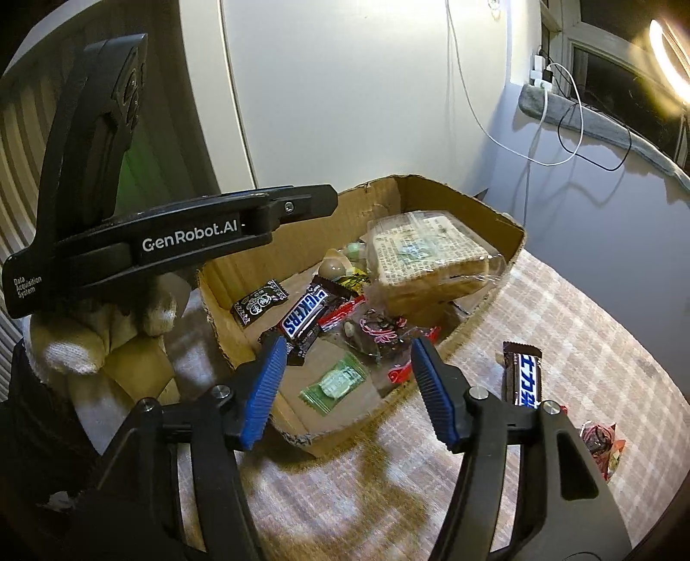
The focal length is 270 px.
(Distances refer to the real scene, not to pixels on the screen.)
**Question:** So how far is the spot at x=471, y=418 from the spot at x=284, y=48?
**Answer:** 31.0 centimeters

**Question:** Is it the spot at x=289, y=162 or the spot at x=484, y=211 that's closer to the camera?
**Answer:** The spot at x=484, y=211

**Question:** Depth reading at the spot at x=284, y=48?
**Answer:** 18.9 centimeters

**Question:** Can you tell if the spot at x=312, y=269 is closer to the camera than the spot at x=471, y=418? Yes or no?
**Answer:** No

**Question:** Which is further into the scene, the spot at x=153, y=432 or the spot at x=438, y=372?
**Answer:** The spot at x=438, y=372

